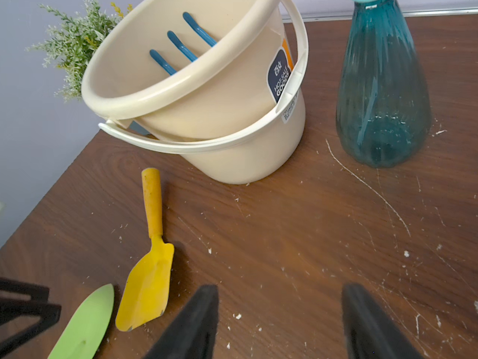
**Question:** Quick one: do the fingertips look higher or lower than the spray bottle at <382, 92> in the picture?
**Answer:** lower

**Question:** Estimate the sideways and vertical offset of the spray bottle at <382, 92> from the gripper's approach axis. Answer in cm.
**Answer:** right 9.6 cm and up 3.6 cm

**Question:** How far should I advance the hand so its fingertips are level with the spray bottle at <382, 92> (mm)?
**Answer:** 154 mm

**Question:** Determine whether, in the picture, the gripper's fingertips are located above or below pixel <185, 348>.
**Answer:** above

